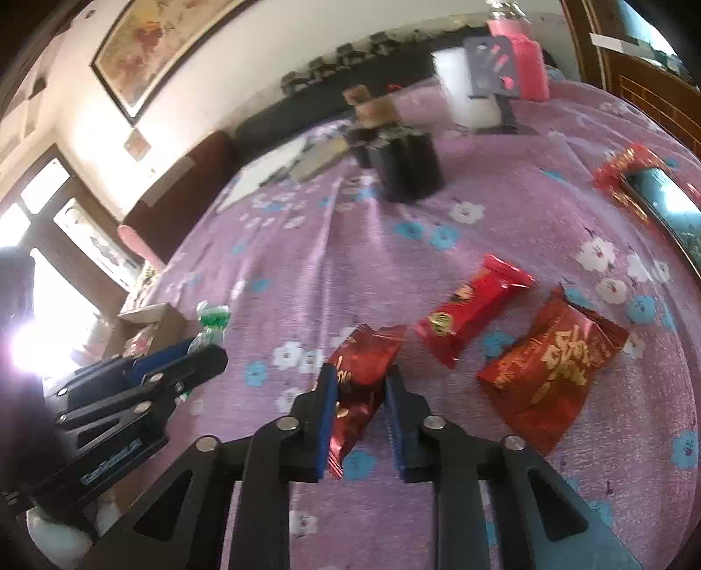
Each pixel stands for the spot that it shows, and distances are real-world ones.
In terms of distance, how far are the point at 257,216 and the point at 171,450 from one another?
0.322 m

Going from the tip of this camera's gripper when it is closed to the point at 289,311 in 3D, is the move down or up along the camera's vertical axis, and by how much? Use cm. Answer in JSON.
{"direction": "up", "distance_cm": 2.8}

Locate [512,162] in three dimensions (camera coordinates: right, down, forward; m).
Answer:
(0.138, -0.123, 0.188)

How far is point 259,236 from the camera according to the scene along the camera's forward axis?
0.311 m

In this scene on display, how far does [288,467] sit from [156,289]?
484 millimetres

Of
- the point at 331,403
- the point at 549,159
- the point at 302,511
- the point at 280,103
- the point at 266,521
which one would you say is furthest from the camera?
the point at 280,103

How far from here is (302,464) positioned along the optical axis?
6.3 cm

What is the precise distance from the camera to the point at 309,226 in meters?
0.263

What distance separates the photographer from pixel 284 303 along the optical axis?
0.214m

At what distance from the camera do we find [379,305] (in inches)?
6.79

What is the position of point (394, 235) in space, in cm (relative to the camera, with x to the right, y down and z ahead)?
(2.8, -5.0, 20.1)

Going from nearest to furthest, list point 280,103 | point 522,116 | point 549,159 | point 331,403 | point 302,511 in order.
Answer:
1. point 331,403
2. point 302,511
3. point 549,159
4. point 522,116
5. point 280,103

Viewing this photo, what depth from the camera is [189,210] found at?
1229 mm

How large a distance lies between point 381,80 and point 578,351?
1.404 m

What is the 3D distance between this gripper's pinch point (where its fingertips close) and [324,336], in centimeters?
5.5

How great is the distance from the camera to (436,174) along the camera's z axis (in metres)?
0.204

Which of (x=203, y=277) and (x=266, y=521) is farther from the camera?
(x=203, y=277)

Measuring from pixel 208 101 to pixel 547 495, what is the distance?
7.076ft

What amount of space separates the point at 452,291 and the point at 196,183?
63.90 inches

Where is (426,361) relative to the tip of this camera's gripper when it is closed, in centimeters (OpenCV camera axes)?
(3.5, -0.4, 0.9)

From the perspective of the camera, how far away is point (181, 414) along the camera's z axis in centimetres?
19.5

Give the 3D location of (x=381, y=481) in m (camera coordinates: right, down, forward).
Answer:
(0.012, 0.088, 0.110)

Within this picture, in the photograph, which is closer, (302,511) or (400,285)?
(302,511)

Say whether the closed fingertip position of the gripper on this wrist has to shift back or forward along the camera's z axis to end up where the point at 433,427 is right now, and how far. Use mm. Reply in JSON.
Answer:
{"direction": "back", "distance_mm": 56}

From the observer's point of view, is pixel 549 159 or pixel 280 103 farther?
pixel 280 103

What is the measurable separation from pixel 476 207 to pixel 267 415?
211 mm

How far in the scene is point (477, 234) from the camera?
17.0cm
